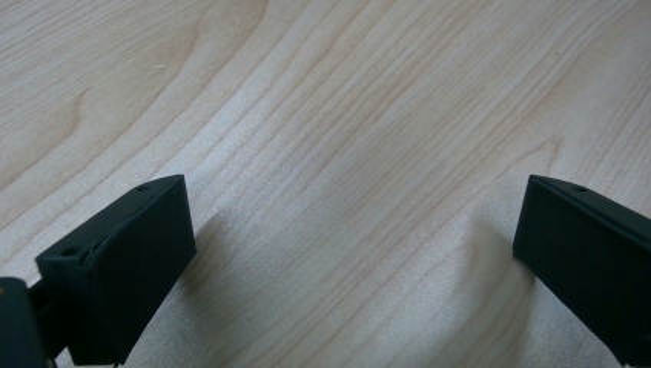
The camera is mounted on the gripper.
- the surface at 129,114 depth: 11.7 cm
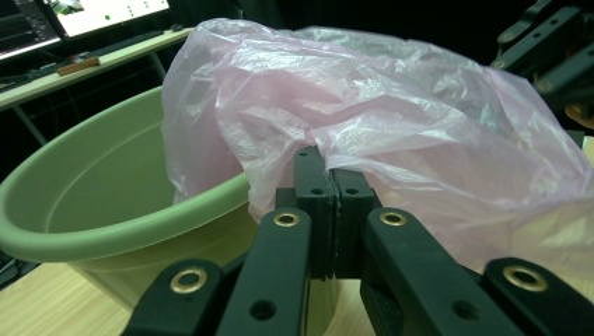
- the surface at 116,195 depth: 26.1 cm
